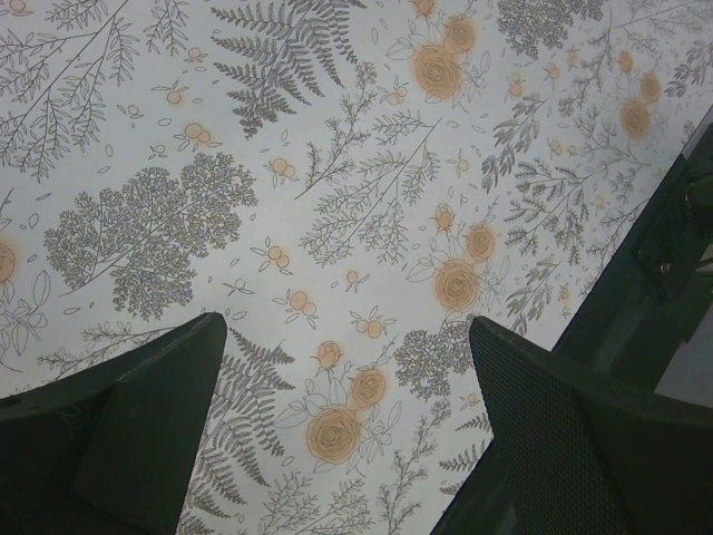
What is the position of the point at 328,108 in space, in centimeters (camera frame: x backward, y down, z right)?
(-31.6, -11.8, -1.4)

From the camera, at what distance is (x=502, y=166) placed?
366 millimetres

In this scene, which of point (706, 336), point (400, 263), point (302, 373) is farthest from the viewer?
point (706, 336)

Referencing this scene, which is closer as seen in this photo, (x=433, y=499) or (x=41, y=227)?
(x=41, y=227)

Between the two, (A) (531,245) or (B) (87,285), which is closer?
(B) (87,285)

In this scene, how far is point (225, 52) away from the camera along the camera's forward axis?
29.3 centimetres

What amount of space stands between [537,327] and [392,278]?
0.14 meters

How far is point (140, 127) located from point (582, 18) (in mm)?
399

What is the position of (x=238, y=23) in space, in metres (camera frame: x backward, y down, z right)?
(-0.297, -0.170, -0.075)

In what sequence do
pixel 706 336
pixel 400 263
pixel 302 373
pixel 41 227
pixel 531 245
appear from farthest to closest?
pixel 706 336
pixel 531 245
pixel 400 263
pixel 302 373
pixel 41 227

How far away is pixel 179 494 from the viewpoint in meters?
0.11

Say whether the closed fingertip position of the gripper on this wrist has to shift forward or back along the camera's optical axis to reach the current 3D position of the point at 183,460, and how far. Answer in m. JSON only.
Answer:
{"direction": "back", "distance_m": 0.033}

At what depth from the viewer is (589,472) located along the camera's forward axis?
7.6 cm

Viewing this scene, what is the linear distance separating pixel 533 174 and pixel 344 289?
19.9cm

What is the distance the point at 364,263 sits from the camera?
1.055ft

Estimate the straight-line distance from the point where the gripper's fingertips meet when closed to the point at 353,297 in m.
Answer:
0.17

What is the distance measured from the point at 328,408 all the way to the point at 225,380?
7.5cm

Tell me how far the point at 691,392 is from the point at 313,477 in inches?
15.44

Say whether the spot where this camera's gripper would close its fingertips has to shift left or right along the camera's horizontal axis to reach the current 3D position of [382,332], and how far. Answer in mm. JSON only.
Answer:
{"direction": "right", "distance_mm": 27}

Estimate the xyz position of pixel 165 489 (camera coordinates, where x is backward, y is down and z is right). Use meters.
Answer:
(-0.105, 0.053, -0.044)

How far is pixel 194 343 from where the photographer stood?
124 mm

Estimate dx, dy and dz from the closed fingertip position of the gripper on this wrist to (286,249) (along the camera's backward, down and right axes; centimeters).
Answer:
(-15.4, -3.3, -4.1)

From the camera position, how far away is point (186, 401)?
0.12 meters

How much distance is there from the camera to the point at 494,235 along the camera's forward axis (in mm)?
361

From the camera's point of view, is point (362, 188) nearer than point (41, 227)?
No

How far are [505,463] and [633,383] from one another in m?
0.37

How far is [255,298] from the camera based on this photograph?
0.967 feet
